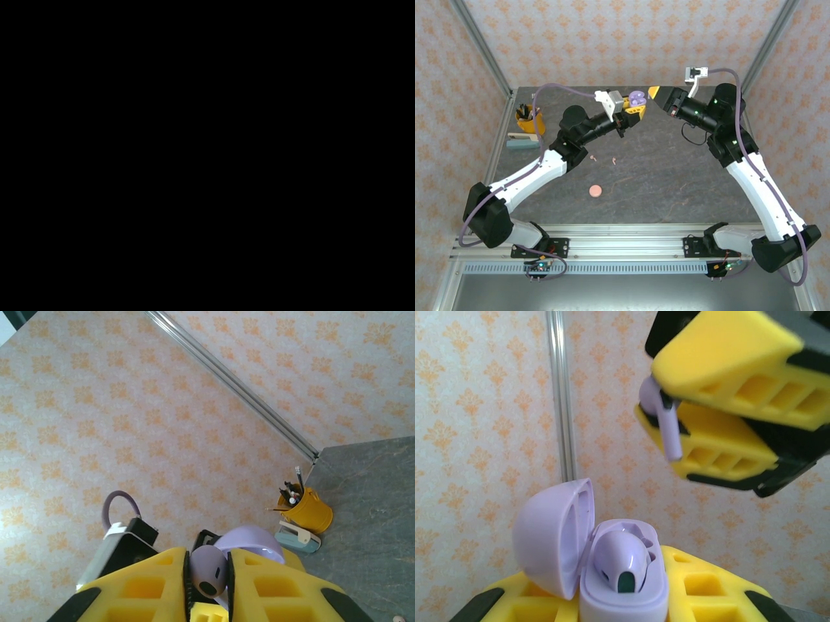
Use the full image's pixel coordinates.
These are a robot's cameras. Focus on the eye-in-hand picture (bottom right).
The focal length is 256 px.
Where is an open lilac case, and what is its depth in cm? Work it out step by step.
Pixel: (622, 596)
Edge pixels: (524, 504), (666, 611)
Span in pixels = √((666 - 524)² + (611 - 504)²) = 178 px
Physical span ≈ 3.9 cm
Distance from the camera = focal length · physical span / span in pixels = 256 · 3.9 / 178 = 5.6 cm
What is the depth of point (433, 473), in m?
0.474
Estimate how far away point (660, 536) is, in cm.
74.2
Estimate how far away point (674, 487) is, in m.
0.687
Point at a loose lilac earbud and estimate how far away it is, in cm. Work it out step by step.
Pixel: (664, 417)
Edge pixels: (646, 378), (681, 449)
Span in pixels = √((681 - 646)² + (449 - 378)²) = 79 px
Physical span ≈ 2.7 cm
Distance from the camera = focal length · physical span / span in pixels = 256 · 2.7 / 79 = 8.7 cm
